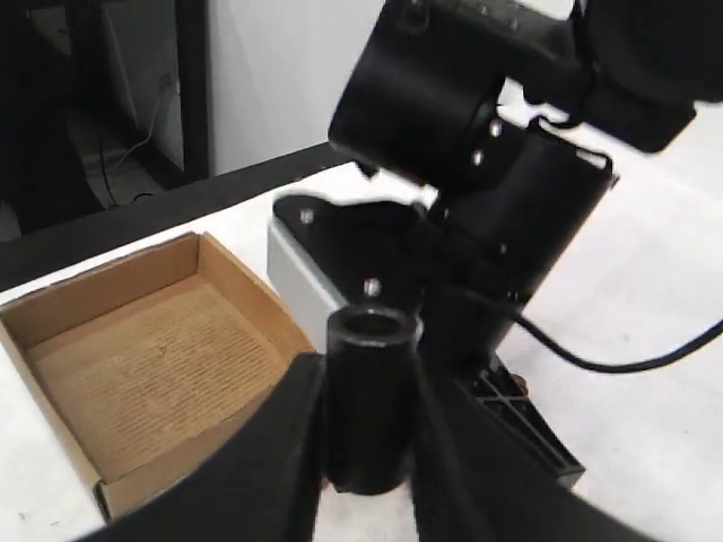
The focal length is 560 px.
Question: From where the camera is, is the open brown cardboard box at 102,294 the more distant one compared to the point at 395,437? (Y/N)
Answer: Y

